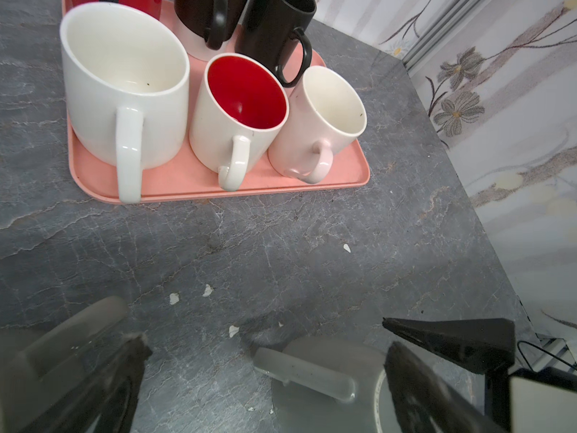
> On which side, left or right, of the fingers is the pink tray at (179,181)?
Left.
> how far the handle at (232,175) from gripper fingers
Estimated at 14.5 cm.
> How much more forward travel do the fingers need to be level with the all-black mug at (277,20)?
30.5 cm in the pointing direction.
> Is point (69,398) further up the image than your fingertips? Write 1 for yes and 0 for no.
0.
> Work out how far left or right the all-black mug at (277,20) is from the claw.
1.9 cm right, roughly.
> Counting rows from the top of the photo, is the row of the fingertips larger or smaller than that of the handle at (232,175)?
The row number is larger for the fingertips.
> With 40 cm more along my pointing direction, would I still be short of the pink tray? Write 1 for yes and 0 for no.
0
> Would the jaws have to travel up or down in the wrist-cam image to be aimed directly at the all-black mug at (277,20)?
Move up in the image.
